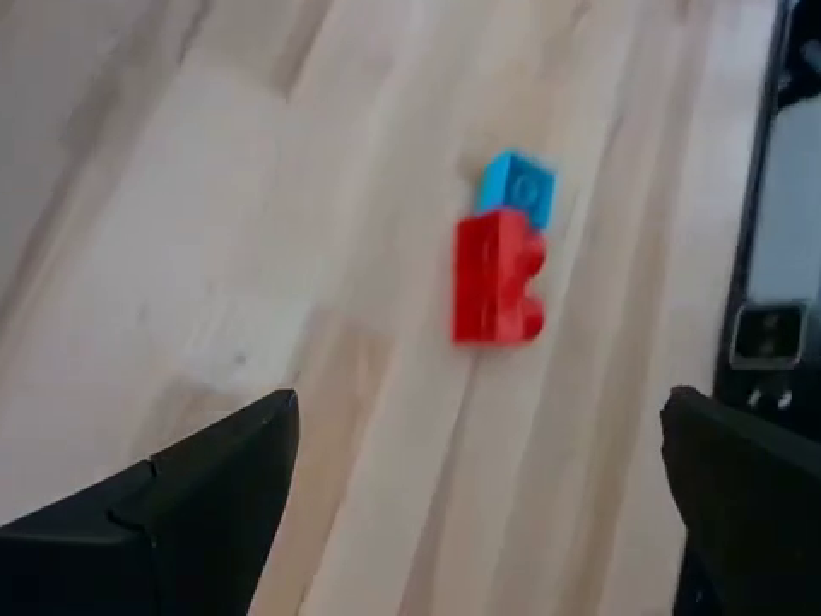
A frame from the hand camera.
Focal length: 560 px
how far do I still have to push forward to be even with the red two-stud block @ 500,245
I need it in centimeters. The red two-stud block @ 500,245: 15.4 centimeters.
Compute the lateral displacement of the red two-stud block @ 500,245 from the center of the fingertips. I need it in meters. 0.023 meters right to line up with the red two-stud block @ 500,245.
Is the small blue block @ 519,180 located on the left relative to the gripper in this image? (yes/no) no
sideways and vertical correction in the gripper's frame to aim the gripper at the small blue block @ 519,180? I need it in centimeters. To center the small blue block @ 519,180 on the tool axis, the gripper moves 3.5 centimeters right and 2.3 centimeters up.
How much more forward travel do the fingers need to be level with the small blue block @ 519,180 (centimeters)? 18.5 centimeters along the approach axis.
